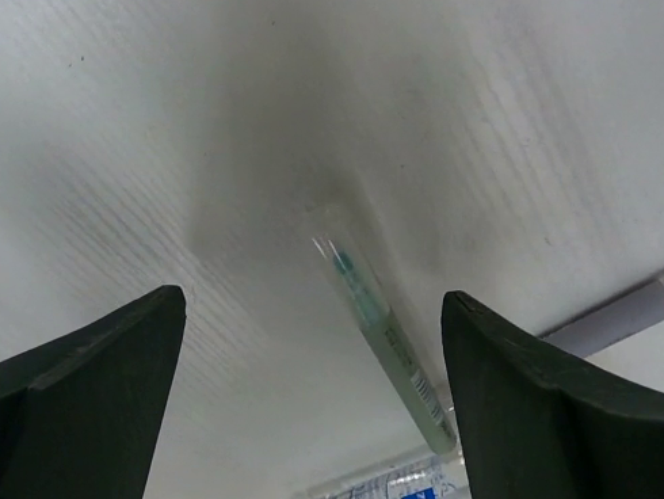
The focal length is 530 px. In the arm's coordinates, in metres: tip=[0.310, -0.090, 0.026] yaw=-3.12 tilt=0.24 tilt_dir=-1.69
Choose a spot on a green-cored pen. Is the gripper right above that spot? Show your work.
Green-cored pen: at (351, 275)
Where the gripper would land: (309, 274)
Gap right in the picture ≈ 0.012 m
Gap up in the picture ≈ 0.001 m
Picture right, in the arm's axes = (cos(yaw), sin(yaw)) = (cos(-3.12), sin(-3.12)) = (-1.000, -0.022)
Picture up, in the arm's axes = (-sin(yaw), cos(yaw)) = (0.022, -1.000)
Move = gap right * picture right + gap up * picture up = 0.012 * (-1.000, -0.022) + 0.001 * (0.022, -1.000) = (-0.012, -0.001) m
Goal = tip + move = (0.310, -0.090) + (-0.012, -0.001) = (0.298, -0.091) m
Distance to move = sqrt((-0.012)^2 + (-0.001)^2) = 0.012 m
Lined up (within 0.02 m)? 0.012 < 0.02, so yes
